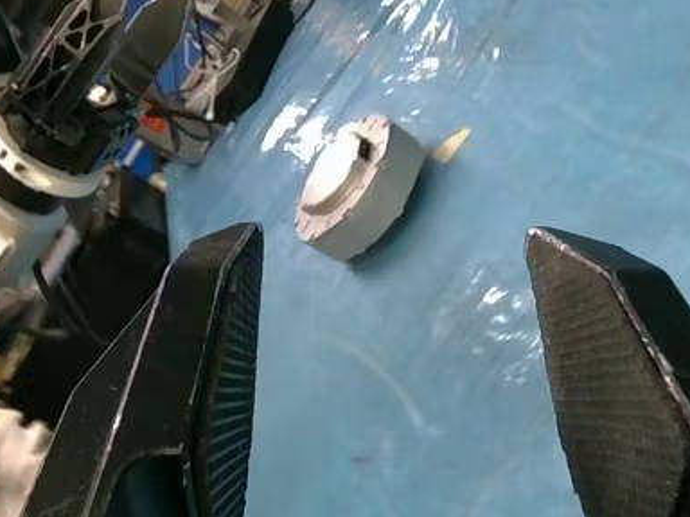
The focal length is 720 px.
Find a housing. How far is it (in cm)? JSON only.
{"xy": [358, 192], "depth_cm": 39.5}
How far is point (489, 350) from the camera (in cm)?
28.5
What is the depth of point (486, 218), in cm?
33.8
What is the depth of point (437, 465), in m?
0.274
